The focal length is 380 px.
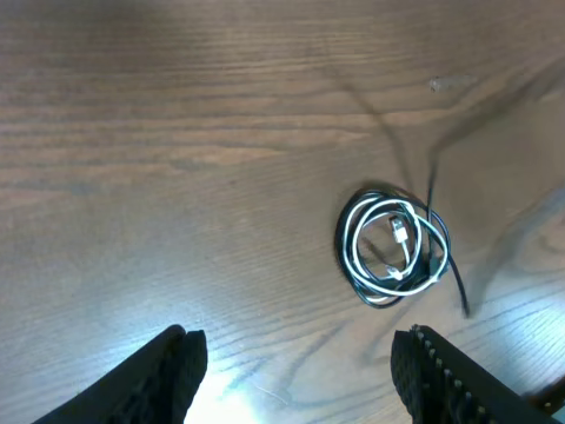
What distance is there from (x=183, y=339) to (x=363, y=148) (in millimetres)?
350

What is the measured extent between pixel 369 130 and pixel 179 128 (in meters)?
0.196

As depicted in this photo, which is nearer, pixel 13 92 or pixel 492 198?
pixel 13 92

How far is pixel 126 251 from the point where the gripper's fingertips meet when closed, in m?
0.254

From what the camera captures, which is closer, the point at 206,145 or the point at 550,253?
the point at 206,145

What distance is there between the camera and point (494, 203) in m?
0.473

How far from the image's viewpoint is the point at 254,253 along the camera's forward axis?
35.3cm

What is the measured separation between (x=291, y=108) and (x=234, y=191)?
10.0 cm

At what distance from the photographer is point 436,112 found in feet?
1.452

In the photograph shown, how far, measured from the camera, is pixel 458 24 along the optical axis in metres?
0.463

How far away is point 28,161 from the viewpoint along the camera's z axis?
29.2 centimetres

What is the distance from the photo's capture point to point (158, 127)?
32.7 centimetres

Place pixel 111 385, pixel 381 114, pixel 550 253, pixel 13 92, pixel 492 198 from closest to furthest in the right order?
pixel 111 385
pixel 13 92
pixel 381 114
pixel 492 198
pixel 550 253

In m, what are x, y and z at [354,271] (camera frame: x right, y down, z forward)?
(0.073, 0.060, 0.383)

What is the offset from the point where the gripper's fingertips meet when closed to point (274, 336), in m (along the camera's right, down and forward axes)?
(-0.010, 0.082, 0.262)

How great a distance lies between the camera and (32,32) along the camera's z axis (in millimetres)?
296

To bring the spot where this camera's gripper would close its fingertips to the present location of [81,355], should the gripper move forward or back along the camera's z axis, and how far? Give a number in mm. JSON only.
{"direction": "forward", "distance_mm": 204}

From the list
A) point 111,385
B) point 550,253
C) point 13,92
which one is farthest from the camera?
point 550,253

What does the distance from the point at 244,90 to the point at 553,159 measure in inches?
17.87

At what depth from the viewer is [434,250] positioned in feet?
1.417

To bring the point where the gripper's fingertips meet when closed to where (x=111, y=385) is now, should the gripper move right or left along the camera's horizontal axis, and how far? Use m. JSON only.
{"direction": "left", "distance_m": 0.032}

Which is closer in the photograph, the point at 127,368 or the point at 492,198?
the point at 127,368

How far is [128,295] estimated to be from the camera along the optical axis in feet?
1.026

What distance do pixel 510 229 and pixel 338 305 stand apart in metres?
0.269

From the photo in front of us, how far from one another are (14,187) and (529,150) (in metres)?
0.578

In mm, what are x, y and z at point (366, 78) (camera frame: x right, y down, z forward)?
(91, -144, 408)

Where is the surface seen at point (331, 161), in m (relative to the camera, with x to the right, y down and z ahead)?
(0.050, -0.051, 0.387)
